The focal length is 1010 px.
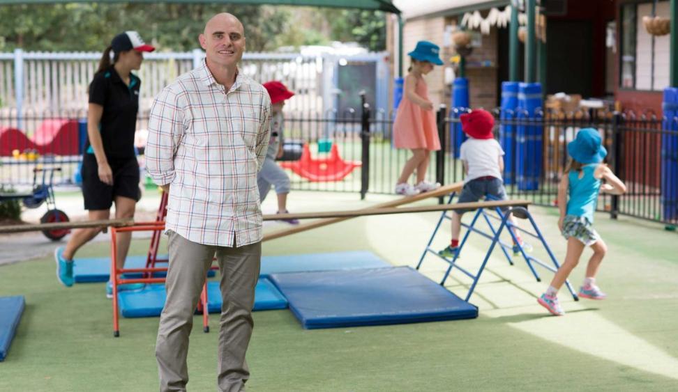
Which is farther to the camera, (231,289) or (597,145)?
(597,145)

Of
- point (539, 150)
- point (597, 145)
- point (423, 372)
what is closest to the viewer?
point (423, 372)

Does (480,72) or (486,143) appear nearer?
(486,143)

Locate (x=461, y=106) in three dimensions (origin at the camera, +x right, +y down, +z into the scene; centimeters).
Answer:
(247, -180, 2034)

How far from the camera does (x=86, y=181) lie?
768 centimetres

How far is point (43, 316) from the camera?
7.52 metres

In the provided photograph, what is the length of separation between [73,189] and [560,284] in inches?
410

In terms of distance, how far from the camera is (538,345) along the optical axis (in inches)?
259

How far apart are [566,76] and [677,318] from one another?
51.1 ft

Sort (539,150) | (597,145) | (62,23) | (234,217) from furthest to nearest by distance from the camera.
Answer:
(62,23), (539,150), (597,145), (234,217)

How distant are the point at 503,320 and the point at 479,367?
4.33ft

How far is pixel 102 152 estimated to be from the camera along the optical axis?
7434 millimetres

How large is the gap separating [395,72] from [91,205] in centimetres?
1844

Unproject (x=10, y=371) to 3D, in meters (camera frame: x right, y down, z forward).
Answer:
(-1.96, 1.05, 6.00)

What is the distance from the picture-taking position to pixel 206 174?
482 cm

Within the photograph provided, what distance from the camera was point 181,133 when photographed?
4871mm

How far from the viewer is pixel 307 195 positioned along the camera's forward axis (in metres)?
15.6

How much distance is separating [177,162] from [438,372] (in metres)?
2.10

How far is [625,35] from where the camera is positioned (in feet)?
57.5

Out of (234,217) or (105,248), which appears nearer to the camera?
(234,217)

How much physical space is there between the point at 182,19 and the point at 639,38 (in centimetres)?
2351

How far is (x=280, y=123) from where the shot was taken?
998cm

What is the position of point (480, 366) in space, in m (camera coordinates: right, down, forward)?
(0.85, 1.03, 6.07)
